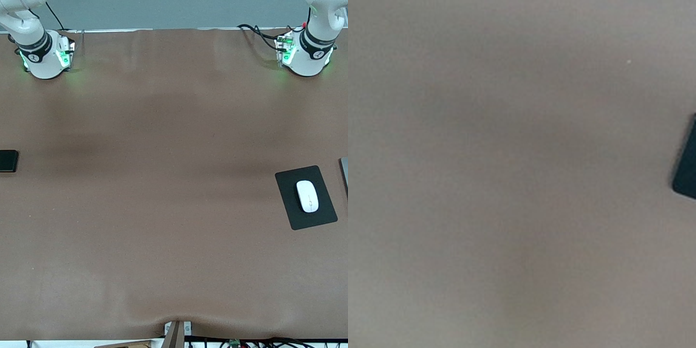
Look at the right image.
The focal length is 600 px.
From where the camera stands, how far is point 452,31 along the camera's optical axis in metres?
0.642

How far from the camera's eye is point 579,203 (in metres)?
0.651

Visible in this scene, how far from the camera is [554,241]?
674mm

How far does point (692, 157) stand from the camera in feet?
1.927

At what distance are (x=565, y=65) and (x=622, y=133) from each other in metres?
0.090

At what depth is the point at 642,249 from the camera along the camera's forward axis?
2.107ft

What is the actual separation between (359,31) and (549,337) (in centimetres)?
40.1

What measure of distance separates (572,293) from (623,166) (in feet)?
0.543

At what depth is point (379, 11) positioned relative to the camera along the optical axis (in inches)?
26.03

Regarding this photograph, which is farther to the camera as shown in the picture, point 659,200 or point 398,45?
point 398,45

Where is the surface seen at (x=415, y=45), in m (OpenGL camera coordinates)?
(-0.108, 0.134, -0.660)

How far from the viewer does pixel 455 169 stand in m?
0.688

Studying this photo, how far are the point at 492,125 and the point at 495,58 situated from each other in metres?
0.072

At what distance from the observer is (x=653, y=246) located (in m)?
0.637

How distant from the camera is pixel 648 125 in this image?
0.602m

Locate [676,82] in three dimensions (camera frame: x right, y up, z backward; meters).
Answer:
(0.153, 0.091, -0.580)

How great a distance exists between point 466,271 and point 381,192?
0.133 metres

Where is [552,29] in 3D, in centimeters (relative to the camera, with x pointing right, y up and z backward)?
(3.3, 14.4, -60.6)

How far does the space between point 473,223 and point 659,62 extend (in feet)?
0.913
